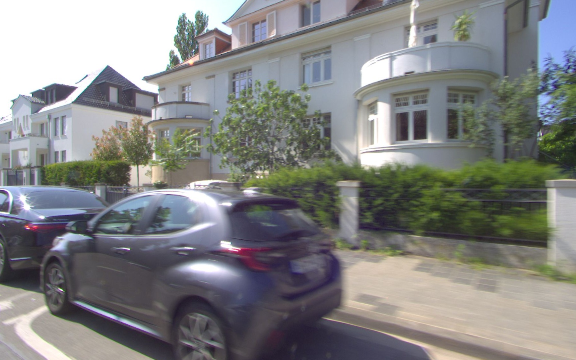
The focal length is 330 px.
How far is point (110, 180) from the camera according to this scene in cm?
1365

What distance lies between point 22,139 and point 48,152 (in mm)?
2274

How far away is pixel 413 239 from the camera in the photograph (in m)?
6.25

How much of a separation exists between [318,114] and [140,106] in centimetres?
2619

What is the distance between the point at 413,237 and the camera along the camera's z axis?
20.6 feet

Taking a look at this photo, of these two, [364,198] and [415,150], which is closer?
[364,198]

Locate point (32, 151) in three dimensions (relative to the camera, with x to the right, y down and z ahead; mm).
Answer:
(-23050, -2489, 29350)

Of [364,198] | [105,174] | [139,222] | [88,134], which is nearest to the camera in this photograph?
[139,222]

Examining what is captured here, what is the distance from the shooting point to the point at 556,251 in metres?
5.03

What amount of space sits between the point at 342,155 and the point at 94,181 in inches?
424

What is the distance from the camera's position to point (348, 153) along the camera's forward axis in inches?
572

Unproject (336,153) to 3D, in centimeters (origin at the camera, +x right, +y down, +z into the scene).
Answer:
(221, -114, 1485)

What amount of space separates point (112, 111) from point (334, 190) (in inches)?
1169

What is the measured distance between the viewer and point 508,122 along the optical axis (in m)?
9.29

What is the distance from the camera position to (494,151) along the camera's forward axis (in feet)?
33.4

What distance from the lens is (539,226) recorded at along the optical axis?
519 cm

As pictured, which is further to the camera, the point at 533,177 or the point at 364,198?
the point at 364,198

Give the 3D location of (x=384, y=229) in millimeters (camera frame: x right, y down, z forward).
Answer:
(1985, 987, 6712)

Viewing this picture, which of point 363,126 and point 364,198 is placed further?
point 363,126

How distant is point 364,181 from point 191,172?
1406 cm

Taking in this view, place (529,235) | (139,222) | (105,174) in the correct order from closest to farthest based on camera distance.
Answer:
(139,222) → (529,235) → (105,174)

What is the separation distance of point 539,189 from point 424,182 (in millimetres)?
1796

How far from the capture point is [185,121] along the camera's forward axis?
19.0 m
